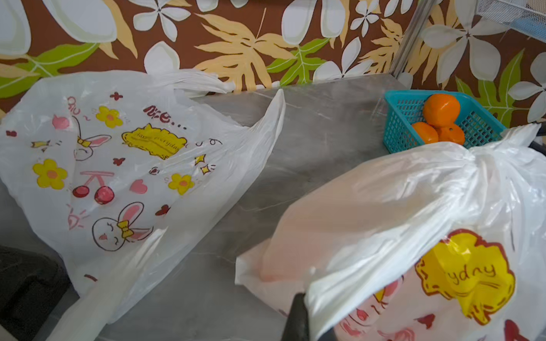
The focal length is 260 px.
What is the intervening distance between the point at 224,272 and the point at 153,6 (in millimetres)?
432

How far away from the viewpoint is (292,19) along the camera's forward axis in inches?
23.22

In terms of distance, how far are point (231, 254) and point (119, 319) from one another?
0.136 m

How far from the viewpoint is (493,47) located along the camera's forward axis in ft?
1.927

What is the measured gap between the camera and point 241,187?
450mm

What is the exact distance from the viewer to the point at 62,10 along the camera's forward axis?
0.432 m

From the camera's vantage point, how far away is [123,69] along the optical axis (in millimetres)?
526

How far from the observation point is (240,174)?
457 millimetres

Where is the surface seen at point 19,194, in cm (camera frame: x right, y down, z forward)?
(-29.4, 2.5, 34.8)

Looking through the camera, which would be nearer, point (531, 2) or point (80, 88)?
point (80, 88)

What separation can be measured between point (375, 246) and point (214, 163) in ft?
1.278

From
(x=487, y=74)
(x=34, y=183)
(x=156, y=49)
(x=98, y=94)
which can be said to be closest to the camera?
(x=34, y=183)

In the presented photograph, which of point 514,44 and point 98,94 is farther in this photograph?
point 514,44

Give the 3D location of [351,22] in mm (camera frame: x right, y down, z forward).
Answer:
(211, -369, 659)

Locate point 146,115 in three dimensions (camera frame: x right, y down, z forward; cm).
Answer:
(-22.7, -9.5, 50.9)

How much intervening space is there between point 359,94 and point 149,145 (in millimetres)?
541

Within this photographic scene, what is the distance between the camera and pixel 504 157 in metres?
0.144

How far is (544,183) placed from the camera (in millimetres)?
151

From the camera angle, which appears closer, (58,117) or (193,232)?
(193,232)

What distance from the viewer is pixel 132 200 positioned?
16.06 inches

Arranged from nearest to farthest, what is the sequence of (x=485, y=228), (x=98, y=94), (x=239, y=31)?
(x=485, y=228) → (x=98, y=94) → (x=239, y=31)

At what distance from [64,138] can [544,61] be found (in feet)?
3.073

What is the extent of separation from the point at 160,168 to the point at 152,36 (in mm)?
240
